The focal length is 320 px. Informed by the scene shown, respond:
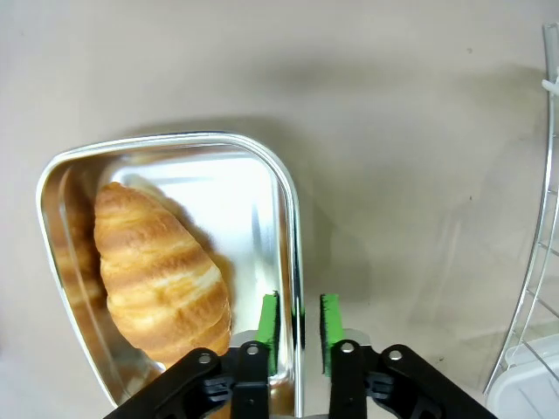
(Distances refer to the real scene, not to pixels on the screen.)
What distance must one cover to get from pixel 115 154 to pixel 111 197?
26 mm

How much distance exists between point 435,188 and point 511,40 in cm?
10.7

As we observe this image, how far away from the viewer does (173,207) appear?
17.2 cm

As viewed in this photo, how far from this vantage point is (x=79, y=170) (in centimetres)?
15.7

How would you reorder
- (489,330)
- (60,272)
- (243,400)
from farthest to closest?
(489,330), (60,272), (243,400)

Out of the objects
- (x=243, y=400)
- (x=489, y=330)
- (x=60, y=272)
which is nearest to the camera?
(x=243, y=400)

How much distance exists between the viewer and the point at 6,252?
0.661 feet

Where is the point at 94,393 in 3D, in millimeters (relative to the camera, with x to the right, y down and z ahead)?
(-185, 176, 243)

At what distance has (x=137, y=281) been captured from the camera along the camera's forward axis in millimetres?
147

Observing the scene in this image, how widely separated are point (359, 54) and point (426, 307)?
0.514 ft

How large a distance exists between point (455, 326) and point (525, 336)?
0.080m

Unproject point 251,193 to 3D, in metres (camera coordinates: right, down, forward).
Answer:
(-0.015, -0.013, 0.170)

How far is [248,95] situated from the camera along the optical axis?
0.154m

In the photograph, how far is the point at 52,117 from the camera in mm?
164

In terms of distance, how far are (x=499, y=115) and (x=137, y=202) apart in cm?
20.7

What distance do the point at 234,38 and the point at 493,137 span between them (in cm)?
15.4

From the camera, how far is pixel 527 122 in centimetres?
14.3

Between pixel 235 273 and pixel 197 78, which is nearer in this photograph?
pixel 197 78

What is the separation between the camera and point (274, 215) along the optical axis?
0.172 m

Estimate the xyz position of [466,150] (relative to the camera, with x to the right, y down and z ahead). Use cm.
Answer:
(10.4, -3.7, 15.3)

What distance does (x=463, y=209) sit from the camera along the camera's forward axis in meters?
0.163

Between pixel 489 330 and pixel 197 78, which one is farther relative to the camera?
pixel 489 330
